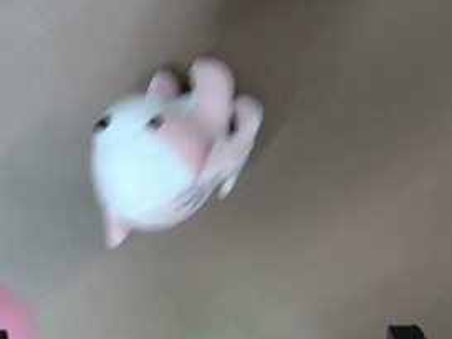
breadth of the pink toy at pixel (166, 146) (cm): 10.3
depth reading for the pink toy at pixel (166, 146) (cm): 51.5
